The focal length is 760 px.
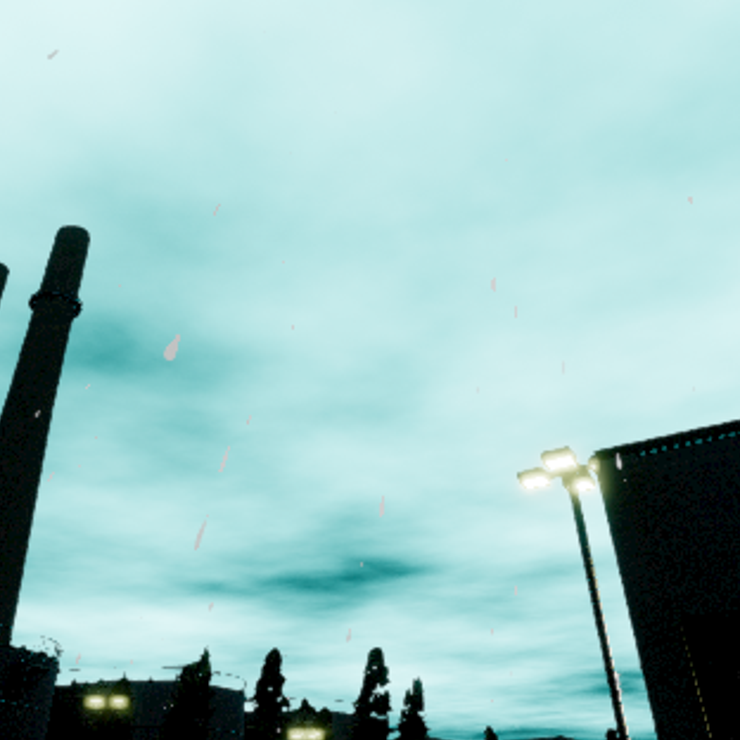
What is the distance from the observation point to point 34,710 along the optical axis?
5367 cm

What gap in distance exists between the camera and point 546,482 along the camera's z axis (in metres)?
19.7

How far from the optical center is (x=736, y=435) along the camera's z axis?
1274 centimetres

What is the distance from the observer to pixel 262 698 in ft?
264

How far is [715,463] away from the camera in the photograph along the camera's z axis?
12.7 m

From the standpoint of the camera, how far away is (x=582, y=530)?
18559 mm
